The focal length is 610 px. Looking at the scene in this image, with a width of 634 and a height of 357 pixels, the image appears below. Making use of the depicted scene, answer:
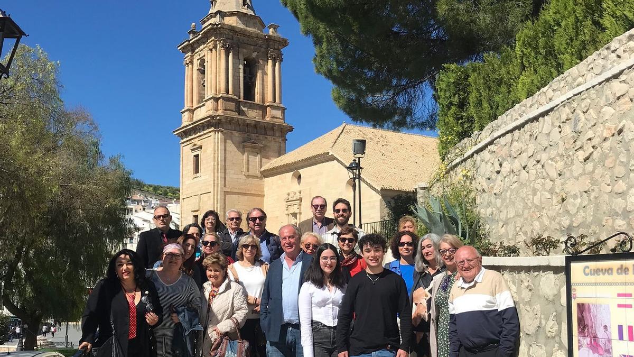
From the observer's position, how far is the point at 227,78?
37781mm

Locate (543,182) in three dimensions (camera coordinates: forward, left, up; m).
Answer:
(7.29, -2.73, -0.04)

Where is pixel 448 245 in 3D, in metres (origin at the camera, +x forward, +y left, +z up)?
(5.25, -1.14, -0.58)

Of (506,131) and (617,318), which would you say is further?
(506,131)

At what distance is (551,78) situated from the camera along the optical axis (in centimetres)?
858

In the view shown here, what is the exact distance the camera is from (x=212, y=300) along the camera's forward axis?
5801mm

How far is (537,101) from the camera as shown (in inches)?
305

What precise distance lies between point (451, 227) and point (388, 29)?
6879 millimetres

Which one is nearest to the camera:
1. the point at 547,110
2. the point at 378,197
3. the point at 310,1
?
the point at 547,110

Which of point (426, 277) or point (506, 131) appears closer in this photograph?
point (426, 277)

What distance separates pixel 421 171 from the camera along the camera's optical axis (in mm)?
28609

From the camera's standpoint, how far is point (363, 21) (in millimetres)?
14023

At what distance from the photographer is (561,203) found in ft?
22.4

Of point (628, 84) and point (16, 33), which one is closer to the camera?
point (628, 84)

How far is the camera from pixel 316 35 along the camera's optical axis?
16.2 metres

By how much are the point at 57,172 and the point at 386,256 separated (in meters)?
14.0

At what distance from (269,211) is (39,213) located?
2296 cm

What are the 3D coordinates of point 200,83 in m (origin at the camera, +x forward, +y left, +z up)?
(39.66, 7.62, 6.18)

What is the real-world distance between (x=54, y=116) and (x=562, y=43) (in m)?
16.9

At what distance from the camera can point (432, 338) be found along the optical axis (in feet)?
17.2

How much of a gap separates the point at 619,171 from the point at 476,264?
2069 millimetres

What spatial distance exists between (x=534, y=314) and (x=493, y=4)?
8310 millimetres

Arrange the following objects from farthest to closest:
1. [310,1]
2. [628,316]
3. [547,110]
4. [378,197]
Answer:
[378,197]
[310,1]
[547,110]
[628,316]
